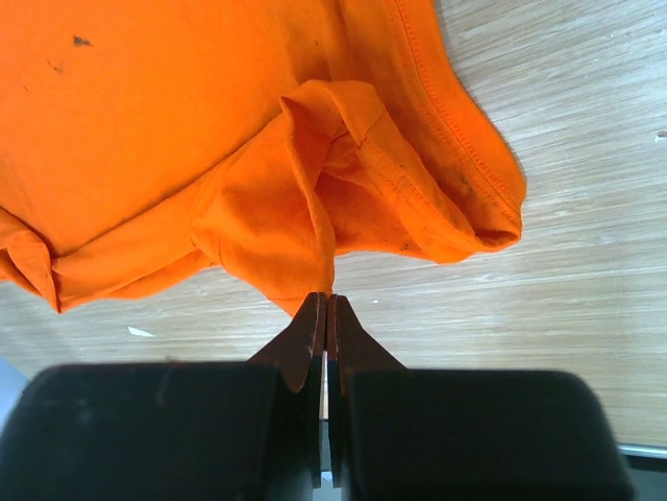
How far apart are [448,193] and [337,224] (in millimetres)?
66

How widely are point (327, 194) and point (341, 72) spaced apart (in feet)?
0.219

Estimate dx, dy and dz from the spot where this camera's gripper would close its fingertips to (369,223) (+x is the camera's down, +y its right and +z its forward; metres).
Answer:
(-0.033, 0.023, 0.090)

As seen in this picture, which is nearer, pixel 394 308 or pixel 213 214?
pixel 213 214

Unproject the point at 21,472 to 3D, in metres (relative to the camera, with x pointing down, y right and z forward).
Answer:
(0.016, -0.023, 0.029)

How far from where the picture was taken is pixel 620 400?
27.5 cm

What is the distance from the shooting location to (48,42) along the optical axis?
0.251 m

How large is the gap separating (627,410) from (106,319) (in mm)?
504

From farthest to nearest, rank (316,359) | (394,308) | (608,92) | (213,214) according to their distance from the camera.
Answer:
(394,308)
(213,214)
(608,92)
(316,359)

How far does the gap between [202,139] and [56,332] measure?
0.445 metres

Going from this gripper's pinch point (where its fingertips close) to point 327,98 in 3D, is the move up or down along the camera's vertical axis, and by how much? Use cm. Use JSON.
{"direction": "up", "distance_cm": 9.1}

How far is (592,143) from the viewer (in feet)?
0.604

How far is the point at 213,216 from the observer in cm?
25.3

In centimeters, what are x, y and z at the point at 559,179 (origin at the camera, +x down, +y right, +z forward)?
(-3.5, 11.0, 19.9)

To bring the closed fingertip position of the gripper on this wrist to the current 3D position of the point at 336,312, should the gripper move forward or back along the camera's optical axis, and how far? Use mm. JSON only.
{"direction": "back", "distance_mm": 32}

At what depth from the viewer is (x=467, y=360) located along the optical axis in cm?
30.3

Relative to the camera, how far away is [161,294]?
1.288 ft

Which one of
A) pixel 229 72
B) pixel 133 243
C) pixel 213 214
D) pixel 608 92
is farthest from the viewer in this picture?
pixel 133 243

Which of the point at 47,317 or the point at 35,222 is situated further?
the point at 47,317

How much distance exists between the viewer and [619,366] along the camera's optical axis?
0.257 meters

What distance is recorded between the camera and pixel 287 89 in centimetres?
21.8

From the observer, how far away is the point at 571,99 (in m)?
0.177

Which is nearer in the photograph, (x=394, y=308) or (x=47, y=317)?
(x=394, y=308)

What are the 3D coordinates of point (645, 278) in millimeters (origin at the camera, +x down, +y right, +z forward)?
(15, 166, 215)

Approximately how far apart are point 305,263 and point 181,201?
12.2 centimetres

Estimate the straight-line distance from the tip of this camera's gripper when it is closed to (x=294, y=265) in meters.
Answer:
0.082

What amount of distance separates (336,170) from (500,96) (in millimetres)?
88
